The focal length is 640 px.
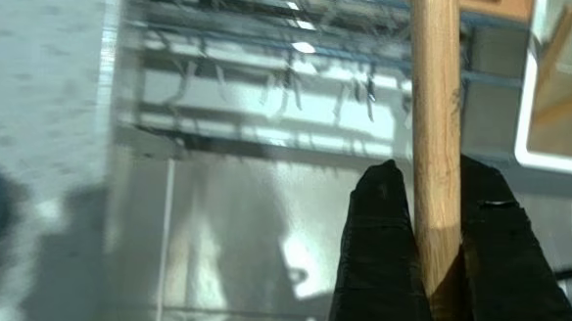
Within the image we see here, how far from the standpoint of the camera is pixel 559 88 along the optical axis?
49.0 cm

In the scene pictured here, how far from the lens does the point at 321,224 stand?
0.99 m

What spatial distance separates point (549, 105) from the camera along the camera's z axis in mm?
489

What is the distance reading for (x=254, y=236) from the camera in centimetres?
99.2

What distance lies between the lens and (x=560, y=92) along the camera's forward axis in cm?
48.9

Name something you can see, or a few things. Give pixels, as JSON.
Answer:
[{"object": "wooden stick", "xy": [435, 3]}]

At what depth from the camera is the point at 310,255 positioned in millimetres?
998
